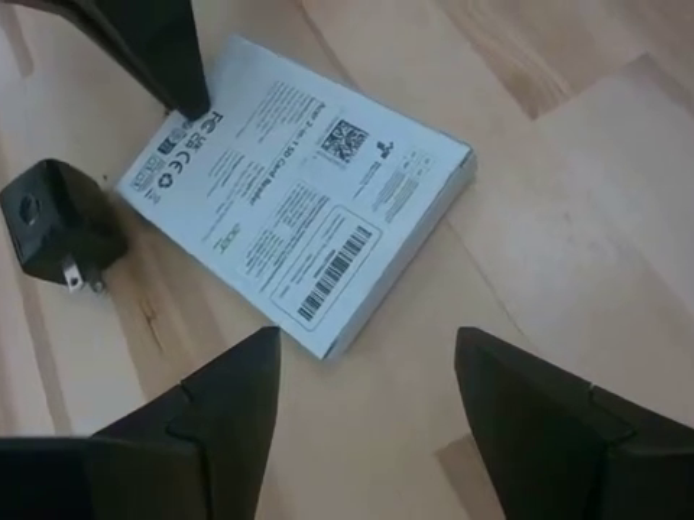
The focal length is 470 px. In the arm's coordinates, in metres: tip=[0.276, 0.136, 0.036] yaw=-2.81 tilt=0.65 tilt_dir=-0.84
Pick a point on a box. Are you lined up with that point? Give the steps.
Box: pixel (300, 187)
Where the gripper would land if lowered vertically: (403, 354)
Error right in the picture ≈ -0.034 m
Error up in the picture ≈ 0.059 m
Picture right, in the arm's axes = (cos(yaw), sin(yaw)) = (cos(-2.81), sin(-2.81)) = (-0.946, -0.326)
Picture up, in the arm's axes = (-sin(yaw), cos(yaw)) = (0.326, -0.946)
Move = error right * picture right + error up * picture up = -0.034 * (-0.946, -0.326) + 0.059 * (0.326, -0.946) = (0.051, -0.045) m
New position = tip + move = (0.276, 0.136) + (0.051, -0.045) = (0.327, 0.091) m
Length of the move = sqrt(0.051^2 + (-0.045)^2) = 0.068 m
Lined up (within 0.02 m)? 0.068 >= 0.02, so no
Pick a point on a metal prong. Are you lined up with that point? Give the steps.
Metal prong: pixel (74, 280)
Where the gripper would land if lowered vertically: (403, 354)
Error right in the picture ≈ -0.126 m
Error up in the picture ≈ 0.030 m
Picture right, in the arm's axes = (cos(yaw), sin(yaw)) = (cos(-2.81), sin(-2.81)) = (-0.946, -0.326)
Picture up, in the arm's axes = (-sin(yaw), cos(yaw)) = (0.326, -0.946)
Move = error right * picture right + error up * picture up = -0.126 * (-0.946, -0.326) + 0.030 * (0.326, -0.946) = (0.129, 0.013) m
New position = tip + move = (0.276, 0.136) + (0.129, 0.013) = (0.405, 0.149) m
Length of the move = sqrt(0.129^2 + 0.013^2) = 0.130 m
Lined up (within 0.02 m)? 0.130 >= 0.02, so no
